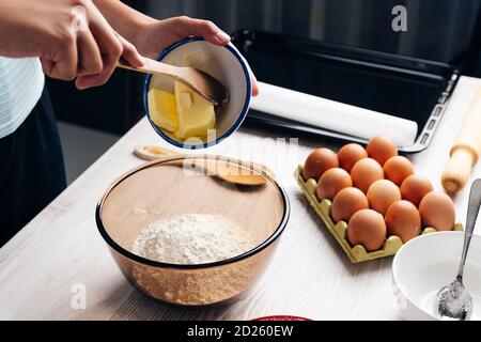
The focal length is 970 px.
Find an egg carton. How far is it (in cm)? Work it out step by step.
Position in the image: (342, 226)
Edges: (295, 176), (396, 251)
Span in the image = sqrt((396 - 295)^2 + (251 - 176)^2) = 126 px
Actual span: about 15.0 cm
Distance = focal length * actual span / span in the image = 970 * 15.0 / 126 = 115.5 cm
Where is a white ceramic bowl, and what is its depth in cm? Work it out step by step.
Position in the image: (217, 68)
Edges: (182, 40), (235, 129)
Span in the image = sqrt((235 - 182)^2 + (129 - 40)^2) = 104 px
Actual span: about 12.7 cm
Distance = focal length * actual span / span in the image = 970 * 12.7 / 104 = 118.5 cm
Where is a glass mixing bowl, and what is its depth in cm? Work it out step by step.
Position in the image: (192, 198)
Edges: (98, 228), (286, 221)
Span in the image = sqrt((286 - 98)^2 + (228 - 221)^2) = 188 px
Actual span: about 22.1 cm
Distance = focal length * actual span / span in the image = 970 * 22.1 / 188 = 114.0 cm
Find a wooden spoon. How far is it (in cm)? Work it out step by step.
Position in the image: (220, 172)
Edges: (135, 149), (273, 176)
Span in the image = sqrt((273 - 135)^2 + (176 - 149)^2) = 141 px
Actual span: about 17.0 cm
Distance = focal length * actual span / span in the image = 970 * 17.0 / 141 = 117.0 cm
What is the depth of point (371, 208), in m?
1.181
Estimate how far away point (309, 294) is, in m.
1.106
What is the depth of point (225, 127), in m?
1.171
